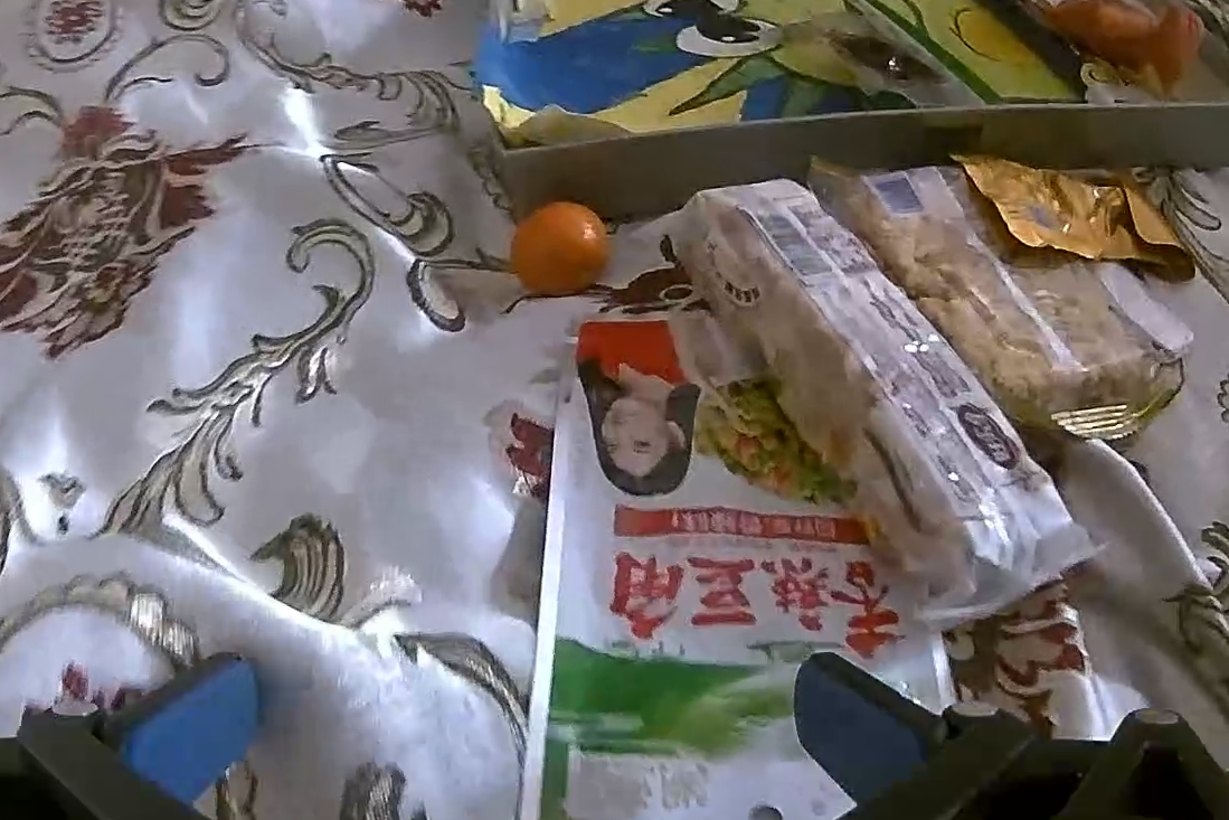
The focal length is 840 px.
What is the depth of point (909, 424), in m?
0.175
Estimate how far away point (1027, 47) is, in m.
0.329
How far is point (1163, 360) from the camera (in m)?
0.209
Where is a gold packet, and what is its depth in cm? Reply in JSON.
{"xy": [1047, 210], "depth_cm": 23.2}
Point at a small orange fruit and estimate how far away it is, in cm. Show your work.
Pixel: (561, 241)
Endpoints: (511, 248), (607, 248)
Span in the image = 607 − 511 = 96 px
True span ≈ 3.2 cm
Depth = focal length × true span / span in the image = 840 × 3.2 / 96 = 28.0 cm
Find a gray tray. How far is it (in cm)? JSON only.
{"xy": [636, 175], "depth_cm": 28.1}
